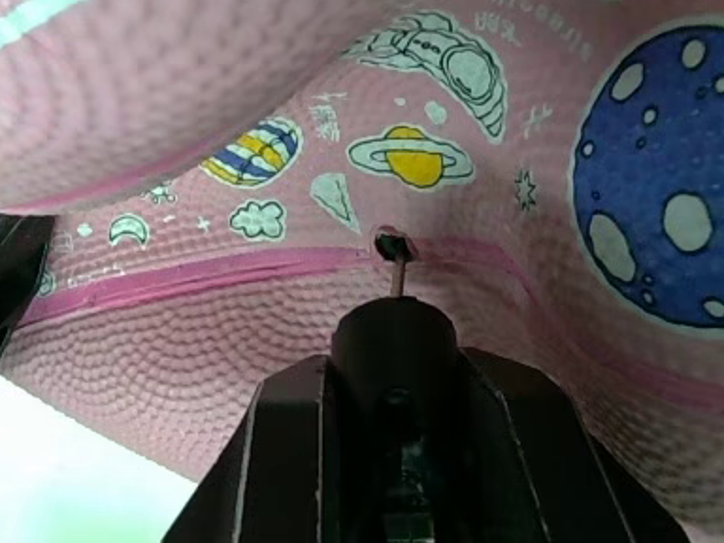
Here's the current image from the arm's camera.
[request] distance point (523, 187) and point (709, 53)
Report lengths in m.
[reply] 0.029
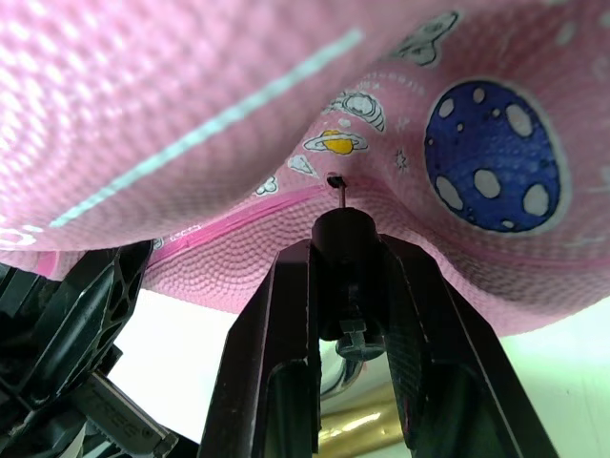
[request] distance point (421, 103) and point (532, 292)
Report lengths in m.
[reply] 0.042
